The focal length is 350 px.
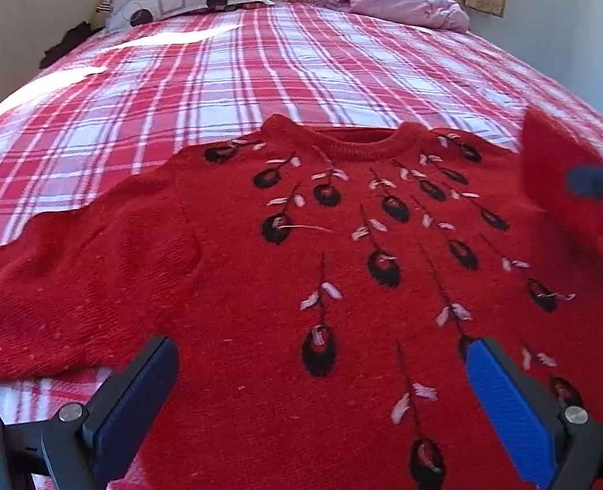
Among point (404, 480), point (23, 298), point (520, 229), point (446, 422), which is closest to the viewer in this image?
point (404, 480)

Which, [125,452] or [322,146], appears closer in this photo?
[125,452]

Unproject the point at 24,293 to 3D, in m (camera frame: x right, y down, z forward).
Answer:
(-0.188, 0.033, 0.180)

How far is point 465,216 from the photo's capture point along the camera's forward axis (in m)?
0.27

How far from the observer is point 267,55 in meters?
0.58

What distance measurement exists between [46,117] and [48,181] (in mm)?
200

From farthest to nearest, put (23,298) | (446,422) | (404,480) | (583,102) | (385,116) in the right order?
(583,102)
(385,116)
(23,298)
(446,422)
(404,480)

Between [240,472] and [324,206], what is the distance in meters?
0.19

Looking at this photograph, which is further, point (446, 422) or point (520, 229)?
point (520, 229)

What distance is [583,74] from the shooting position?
1.29m

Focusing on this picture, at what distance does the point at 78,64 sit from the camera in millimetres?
596

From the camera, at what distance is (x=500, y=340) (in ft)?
0.59

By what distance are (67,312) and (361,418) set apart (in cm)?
18.1

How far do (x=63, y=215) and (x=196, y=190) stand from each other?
120 mm

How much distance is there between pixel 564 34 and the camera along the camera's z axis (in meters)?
1.33

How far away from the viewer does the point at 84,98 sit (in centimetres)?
43.8

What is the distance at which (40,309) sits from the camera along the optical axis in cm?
17.6

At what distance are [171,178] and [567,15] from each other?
2.30 m

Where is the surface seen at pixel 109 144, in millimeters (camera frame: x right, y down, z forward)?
(-212, -109, 331)

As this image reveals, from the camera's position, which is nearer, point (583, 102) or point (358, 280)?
point (358, 280)

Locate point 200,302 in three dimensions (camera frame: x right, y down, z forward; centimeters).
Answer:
(-5.8, 3.3, 19.4)

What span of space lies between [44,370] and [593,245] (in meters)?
0.41

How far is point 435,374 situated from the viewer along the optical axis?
167 mm
